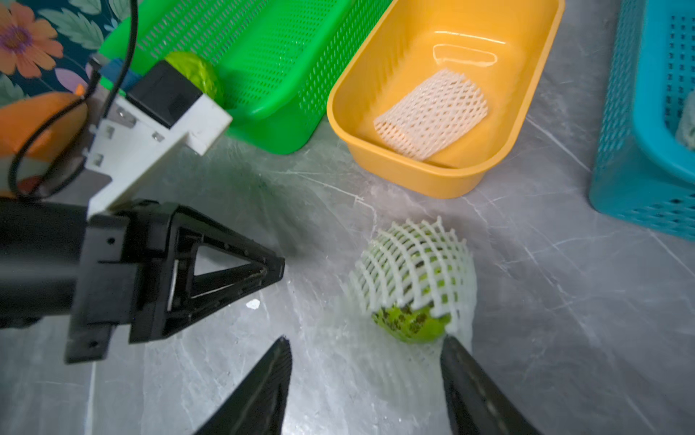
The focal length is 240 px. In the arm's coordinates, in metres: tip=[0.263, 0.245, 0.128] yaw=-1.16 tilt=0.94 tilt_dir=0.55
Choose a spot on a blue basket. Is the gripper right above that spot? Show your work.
Blue basket: at (643, 185)
Where the gripper would land: (386, 347)
Error right in the picture ≈ 0.173 m
Error up in the picture ≈ 0.088 m
Picture right, in the arm's axes = (cos(yaw), sin(yaw)) = (cos(-1.16), sin(-1.16)) = (0.399, -0.917)
Picture up, in the arm's axes = (-sin(yaw), cos(yaw)) = (0.917, 0.399)
Move = error right · picture right + error up · picture up = 0.173 · (0.399, -0.917) + 0.088 · (0.917, 0.399) = (0.150, -0.124) m
Goal = tip + move = (0.263, 0.245) + (0.150, -0.124) = (0.413, 0.121) m
Length of the move = √(0.150² + (-0.124)²) = 0.195 m
Lined up (within 0.02 m)? 0.195 ≥ 0.02, so no
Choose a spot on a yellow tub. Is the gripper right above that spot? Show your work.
Yellow tub: at (488, 40)
Where the gripper would land: (386, 347)
Error right in the picture ≈ 0.140 m
Error up in the picture ≈ 0.314 m
Picture right, in the arm's axes = (cos(yaw), sin(yaw)) = (cos(-1.16), sin(-1.16)) = (0.399, -0.917)
Picture up, in the arm's axes = (-sin(yaw), cos(yaw)) = (0.917, 0.399)
Move = error right · picture right + error up · picture up = 0.140 · (0.399, -0.917) + 0.314 · (0.917, 0.399) = (0.344, -0.003) m
Goal = tip + move = (0.263, 0.245) + (0.344, -0.003) = (0.607, 0.242) m
Length of the move = √(0.344² + (-0.003)²) = 0.344 m
Lined up (within 0.02 m)? 0.344 ≥ 0.02, so no
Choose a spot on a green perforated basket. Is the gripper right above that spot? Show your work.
Green perforated basket: at (278, 47)
Where the gripper would land: (386, 347)
Error right in the picture ≈ -0.147 m
Error up in the picture ≈ 0.378 m
Picture right, in the arm's axes = (cos(yaw), sin(yaw)) = (cos(-1.16), sin(-1.16)) = (0.399, -0.917)
Picture up, in the arm's axes = (-sin(yaw), cos(yaw)) = (0.917, 0.399)
Move = error right · picture right + error up · picture up = -0.147 · (0.399, -0.917) + 0.378 · (0.917, 0.399) = (0.288, 0.286) m
Goal = tip + move = (0.263, 0.245) + (0.288, 0.286) = (0.551, 0.531) m
Length of the move = √(0.288² + 0.286²) = 0.406 m
Lined up (within 0.02 m)? 0.406 ≥ 0.02, so no
